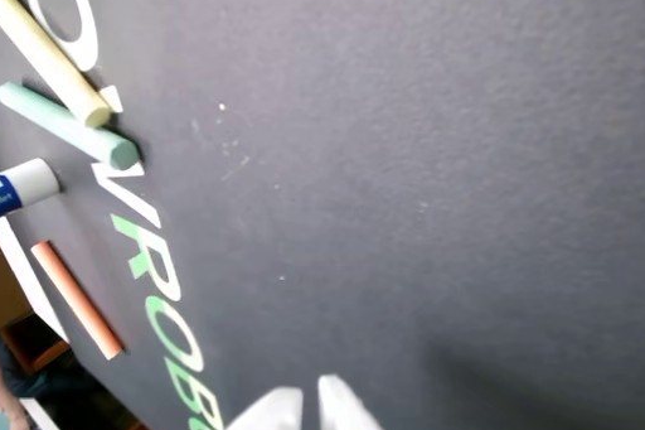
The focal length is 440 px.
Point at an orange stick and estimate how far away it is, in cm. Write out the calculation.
Location: (44, 251)
Edges: (38, 244), (115, 353)
Span in pixels = sqrt((115 - 38)^2 + (353 - 244)^2) = 133 px
Actual span: about 8.0 cm
Depth = focal length * actual span / span in pixels = 440 * 8.0 / 133 = 26.5 cm
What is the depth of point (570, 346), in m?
0.072
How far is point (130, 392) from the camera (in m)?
0.308
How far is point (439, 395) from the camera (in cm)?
9.8
